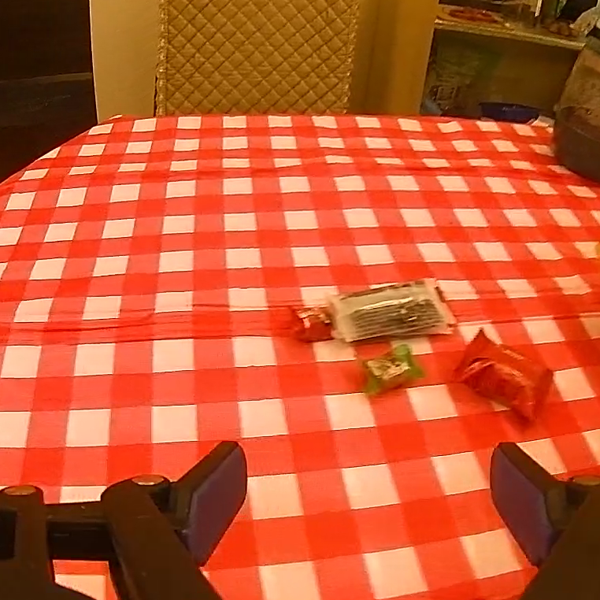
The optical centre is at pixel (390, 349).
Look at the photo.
Prompt: What is the camera-relative position of the small red candy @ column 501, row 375, in m, with the axes x right, y down, z forward?
Response: (0.084, 0.043, 0.365)

